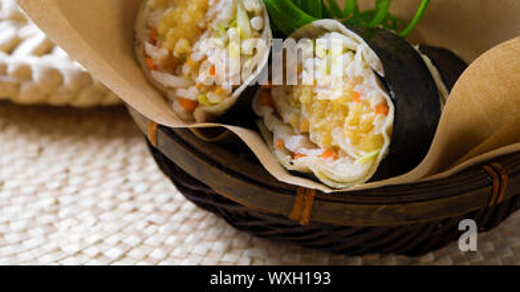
[request] The sliced spring roll at (352, 106) — how wide is it in reality in centimeters?
[reply] About 5.6cm.
